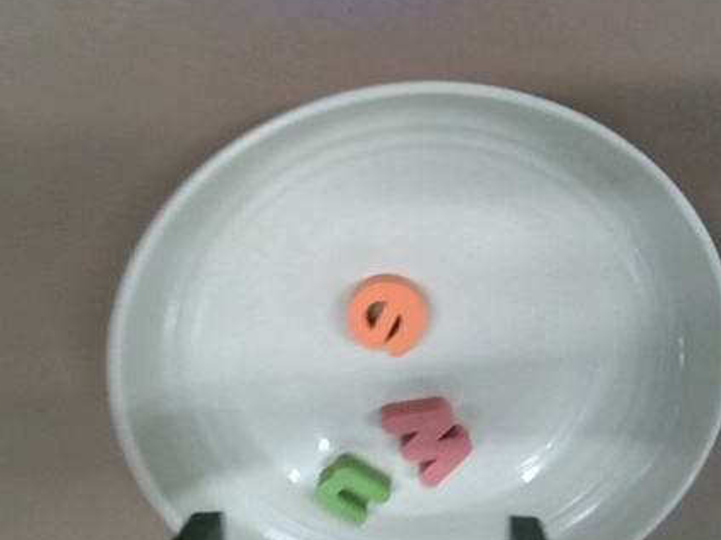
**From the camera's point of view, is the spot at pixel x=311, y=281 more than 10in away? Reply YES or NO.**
NO

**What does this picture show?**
It shows three small colored letters in a large pale dish on a brownish surface.

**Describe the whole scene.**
A large, round, pale dish with a raised rim sits on a plain brownish surface. Inside it are three small letter shapes, one orange, one pinkish red and one green. Two dark tips, likely from a gripper, show at the bottom edge of the view.

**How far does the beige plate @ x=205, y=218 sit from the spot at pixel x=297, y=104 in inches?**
1.7in

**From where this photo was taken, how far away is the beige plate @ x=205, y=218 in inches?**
7.8in

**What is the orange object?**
It is a small letter that looks like a lowercase e.

